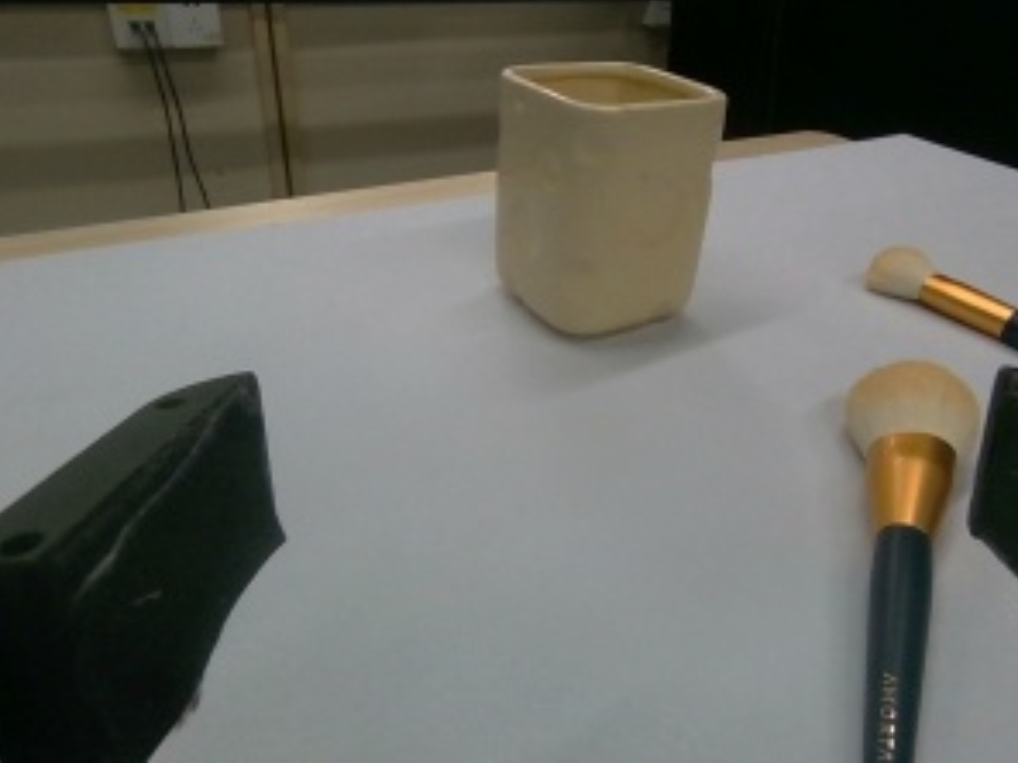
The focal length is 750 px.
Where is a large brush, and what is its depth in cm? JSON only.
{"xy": [906, 506], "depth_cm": 23.6}
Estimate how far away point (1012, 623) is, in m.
0.221
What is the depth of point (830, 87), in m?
1.406
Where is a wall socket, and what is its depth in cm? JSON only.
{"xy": [166, 22], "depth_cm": 125.4}
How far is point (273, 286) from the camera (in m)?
0.378
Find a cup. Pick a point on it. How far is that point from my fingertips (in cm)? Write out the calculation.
Where the fingertips would meet: pixel (611, 400), depth ≈ 11.4 cm
Cup: pixel (610, 197), depth ≈ 30.8 cm
Forward = object depth - fingertip depth = 30.8 - 11.4 = 19.4 cm
Right of the fingertips ≈ 1.6 cm
Down from the fingertips ≈ -7.1 cm
Straight-line distance = √(forward² + right² + down²) = √(19.4² + 1.6² + (-7.1)²) = 20.7 cm
